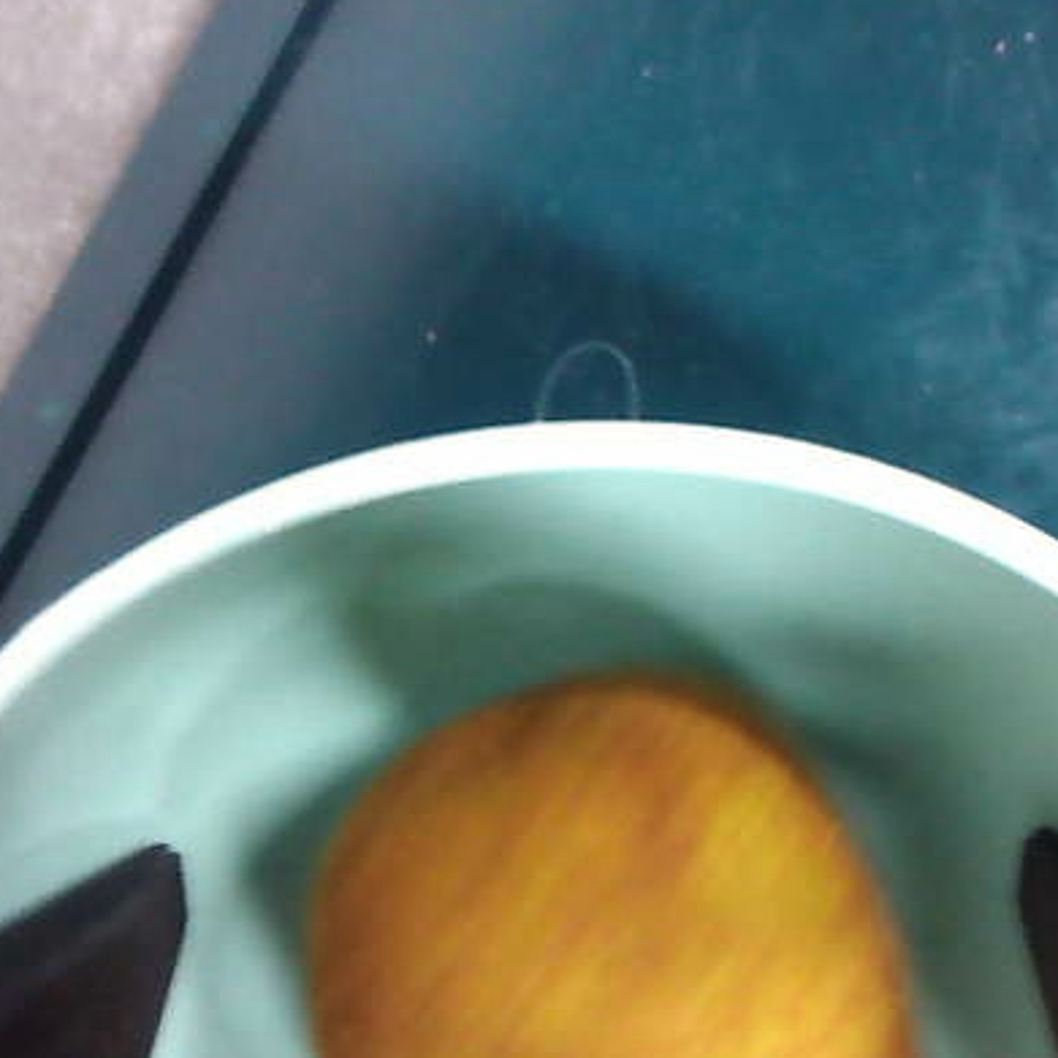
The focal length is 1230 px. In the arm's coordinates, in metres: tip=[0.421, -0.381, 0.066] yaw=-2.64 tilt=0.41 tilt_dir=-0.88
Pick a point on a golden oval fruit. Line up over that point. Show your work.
Golden oval fruit: at (617, 967)
Spot straight below the gripper: (618, 872)
Gap right in the image ≈ 0.001 m
Gap up in the image ≈ -0.005 m
Image right, in the arm's axes = (cos(yaw), sin(yaw)) = (cos(-2.64), sin(-2.64)) = (-0.877, -0.481)
Image up, in the arm's axes = (-sin(yaw), cos(yaw)) = (0.481, -0.877)
Move = gap right × image right + gap up × image up = 0.001 × (-0.877, -0.481) + (-0.005) × (0.481, -0.877) = (-0.003, 0.004) m
New position = tip + move = (0.421, -0.381) + (-0.003, 0.004) = (0.418, -0.377) m
Distance to move = √((-0.003)² + 0.004²) = 0.005 m
Already lined up (within 0.02 m)? 0.005 < 0.02, so yes
